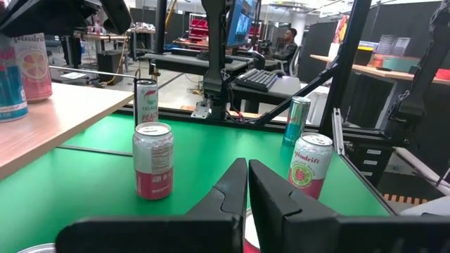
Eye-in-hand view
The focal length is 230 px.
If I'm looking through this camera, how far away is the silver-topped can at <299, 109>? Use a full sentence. From where the picture was taken, the silver-topped can at <299, 109> is about 626 millimeters away.
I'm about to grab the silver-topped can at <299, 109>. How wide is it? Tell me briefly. The silver-topped can at <299, 109> measures 50 millimeters across.
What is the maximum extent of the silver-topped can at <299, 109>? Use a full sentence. Based on the photo, the length of the silver-topped can at <299, 109> is estimated at 138 millimeters.
